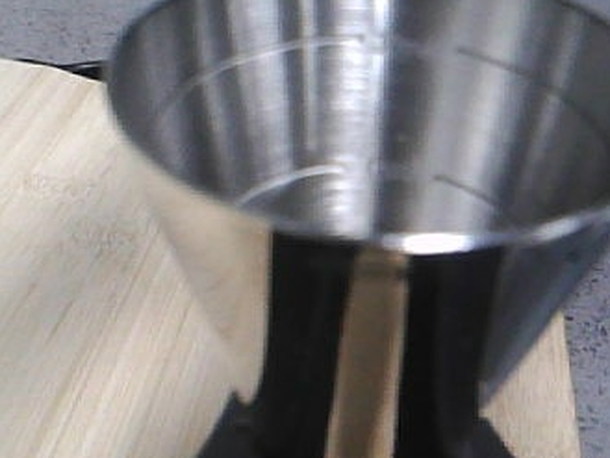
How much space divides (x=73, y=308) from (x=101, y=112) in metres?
0.097

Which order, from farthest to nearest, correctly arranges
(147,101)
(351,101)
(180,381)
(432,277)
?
(180,381) → (351,101) → (147,101) → (432,277)

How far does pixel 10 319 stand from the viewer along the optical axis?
9.16 inches

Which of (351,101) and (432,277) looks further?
(351,101)

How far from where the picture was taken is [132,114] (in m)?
0.090

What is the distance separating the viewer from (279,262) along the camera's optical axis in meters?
0.069

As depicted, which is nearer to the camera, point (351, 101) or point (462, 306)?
point (462, 306)

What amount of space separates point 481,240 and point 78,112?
0.264 meters

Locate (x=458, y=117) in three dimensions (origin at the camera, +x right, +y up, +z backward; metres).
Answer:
(0.019, 0.014, -0.114)

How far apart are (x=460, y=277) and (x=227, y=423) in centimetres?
3.9

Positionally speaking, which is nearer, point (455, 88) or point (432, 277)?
point (432, 277)

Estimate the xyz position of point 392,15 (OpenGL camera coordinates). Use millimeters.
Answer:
(11, 26, -111)

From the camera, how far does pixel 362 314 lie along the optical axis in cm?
7.0

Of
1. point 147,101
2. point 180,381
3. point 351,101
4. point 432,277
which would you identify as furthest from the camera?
point 180,381

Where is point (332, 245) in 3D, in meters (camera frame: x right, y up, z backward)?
(0.002, -0.001, -0.066)

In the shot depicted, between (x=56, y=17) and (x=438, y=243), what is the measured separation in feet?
1.228

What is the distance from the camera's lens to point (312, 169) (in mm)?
119

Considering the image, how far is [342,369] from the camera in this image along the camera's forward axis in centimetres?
7.6

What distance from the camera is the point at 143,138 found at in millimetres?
91

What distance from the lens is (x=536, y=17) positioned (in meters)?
0.104

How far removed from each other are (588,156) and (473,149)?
17 millimetres

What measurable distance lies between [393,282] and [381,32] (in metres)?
0.052

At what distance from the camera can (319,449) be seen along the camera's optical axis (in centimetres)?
8.5
